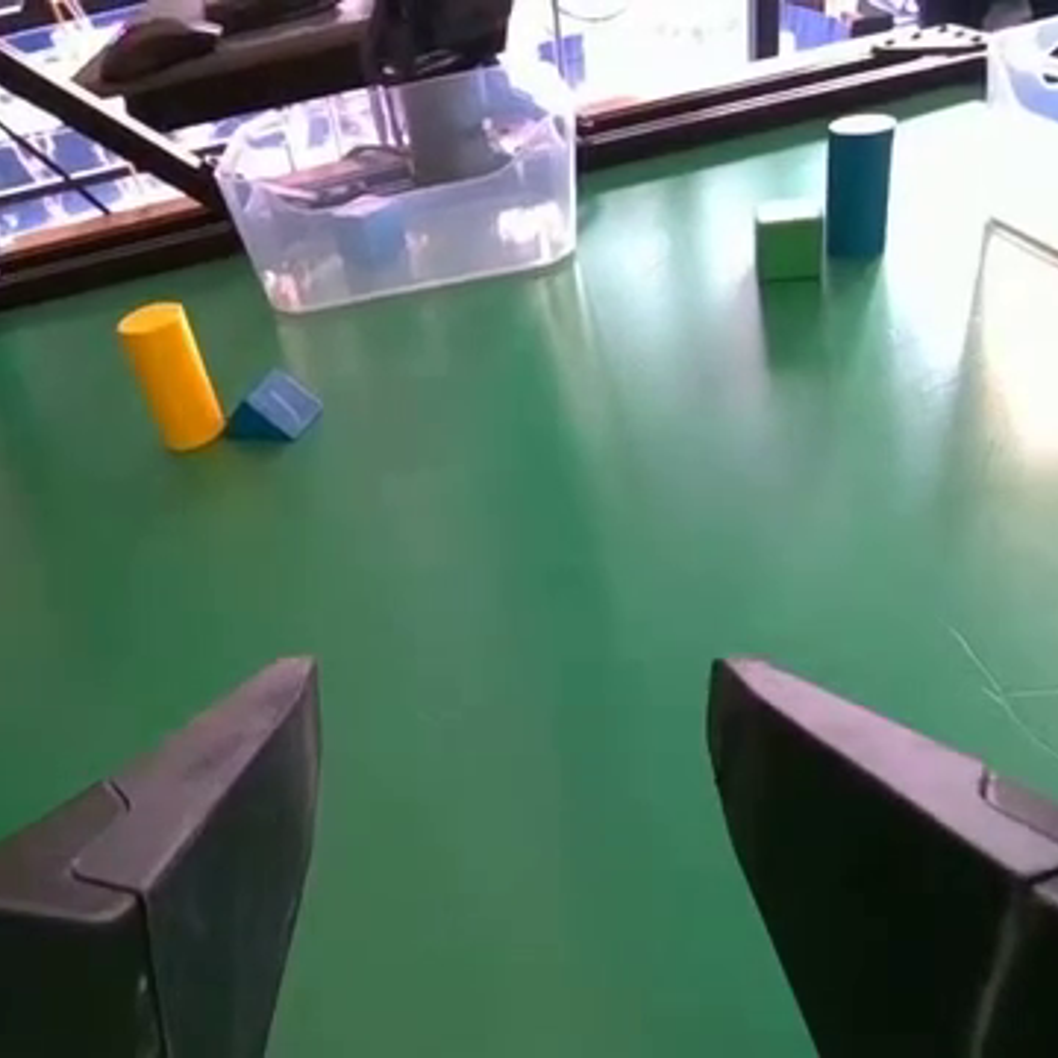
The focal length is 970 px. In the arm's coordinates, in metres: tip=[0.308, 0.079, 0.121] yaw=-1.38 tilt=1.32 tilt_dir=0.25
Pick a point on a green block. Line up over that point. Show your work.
Green block: at (786, 218)
Where the gripper would land: below the picture
Error right in the picture ≈ 0.139 m
Error up in the picture ≈ 0.393 m
Picture right, in the arm's axes = (cos(yaw), sin(yaw)) = (cos(-1.38), sin(-1.38)) = (0.190, -0.982)
Picture up, in the arm's axes = (-sin(yaw), cos(yaw)) = (0.982, 0.190)
Move = error right × picture right + error up × picture up = 0.139 × (0.190, -0.982) + 0.393 × (0.982, 0.190) = (0.412, -0.062) m
New position = tip + move = (0.308, 0.079) + (0.412, -0.062) = (0.720, 0.017) m
Length of the move = √(0.412² + (-0.062)²) = 0.417 m
Lined up already (within 0.02 m)? 0.417 ≥ 0.02, so no
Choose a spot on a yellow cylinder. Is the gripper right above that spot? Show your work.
Yellow cylinder: at (154, 333)
Where the gripper would land: below the picture
Error right in the picture ≈ -0.152 m
Error up in the picture ≈ 0.310 m
Picture right, in the arm's axes = (cos(yaw), sin(yaw)) = (cos(-1.38), sin(-1.38)) = (0.190, -0.982)
Picture up, in the arm's axes = (-sin(yaw), cos(yaw)) = (0.982, 0.190)
Move = error right × picture right + error up × picture up = -0.152 × (0.190, -0.982) + 0.310 × (0.982, 0.190) = (0.276, 0.208) m
New position = tip + move = (0.308, 0.079) + (0.276, 0.208) = (0.584, 0.287) m
Length of the move = √(0.276² + 0.208²) = 0.346 m
Lined up (within 0.02 m)? 0.346 ≥ 0.02, so no
